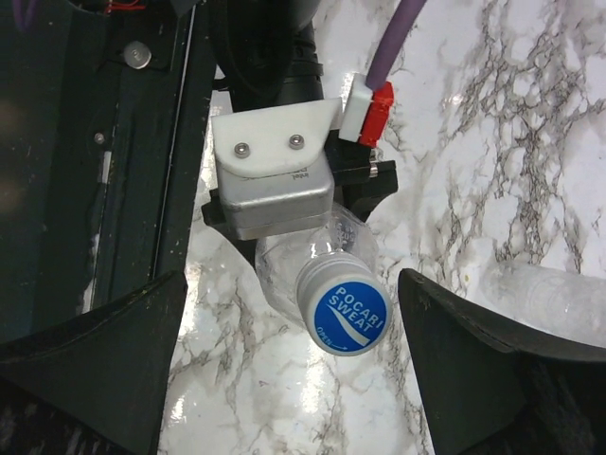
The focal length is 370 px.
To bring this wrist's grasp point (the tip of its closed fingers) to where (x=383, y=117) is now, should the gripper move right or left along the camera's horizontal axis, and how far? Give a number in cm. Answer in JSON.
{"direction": "right", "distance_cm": 3.2}

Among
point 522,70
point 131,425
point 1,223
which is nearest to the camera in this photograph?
point 131,425

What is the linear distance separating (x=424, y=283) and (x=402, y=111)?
1.175 ft

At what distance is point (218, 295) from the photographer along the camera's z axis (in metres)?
0.429

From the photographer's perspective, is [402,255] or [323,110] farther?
[402,255]

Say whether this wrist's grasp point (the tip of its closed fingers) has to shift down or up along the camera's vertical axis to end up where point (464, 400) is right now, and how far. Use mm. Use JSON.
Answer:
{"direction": "down", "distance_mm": 21}

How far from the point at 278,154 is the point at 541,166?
0.432 m

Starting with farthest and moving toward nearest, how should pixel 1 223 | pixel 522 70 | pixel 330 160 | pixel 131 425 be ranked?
pixel 522 70 > pixel 1 223 > pixel 330 160 > pixel 131 425

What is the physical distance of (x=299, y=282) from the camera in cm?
14.1

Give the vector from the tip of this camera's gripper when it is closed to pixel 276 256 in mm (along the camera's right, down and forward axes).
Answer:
(-7, -8, 12)

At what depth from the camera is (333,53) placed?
16.87 inches

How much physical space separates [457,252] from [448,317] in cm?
37.8

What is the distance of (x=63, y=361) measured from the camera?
0.075 meters

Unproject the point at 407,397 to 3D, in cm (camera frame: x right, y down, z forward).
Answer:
(12.3, 20.3, 44.6)

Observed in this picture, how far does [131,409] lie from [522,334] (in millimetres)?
103

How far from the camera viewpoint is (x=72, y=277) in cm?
41.6

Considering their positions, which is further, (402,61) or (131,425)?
(402,61)

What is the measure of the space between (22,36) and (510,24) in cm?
55.9

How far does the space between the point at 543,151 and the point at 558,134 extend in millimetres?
27

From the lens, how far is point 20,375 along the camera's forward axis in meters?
0.064

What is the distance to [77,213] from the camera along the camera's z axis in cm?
41.5

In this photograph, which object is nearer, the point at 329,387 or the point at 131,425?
the point at 131,425

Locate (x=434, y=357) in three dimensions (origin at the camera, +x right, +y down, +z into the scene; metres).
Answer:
(0.037, 0.037, 0.106)

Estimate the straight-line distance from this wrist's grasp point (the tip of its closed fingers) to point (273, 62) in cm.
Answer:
12.2

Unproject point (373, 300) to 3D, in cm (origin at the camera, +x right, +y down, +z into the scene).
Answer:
(2.2, 2.3, 12.3)

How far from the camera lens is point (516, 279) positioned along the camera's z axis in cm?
38.6

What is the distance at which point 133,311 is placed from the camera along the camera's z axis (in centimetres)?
10.5
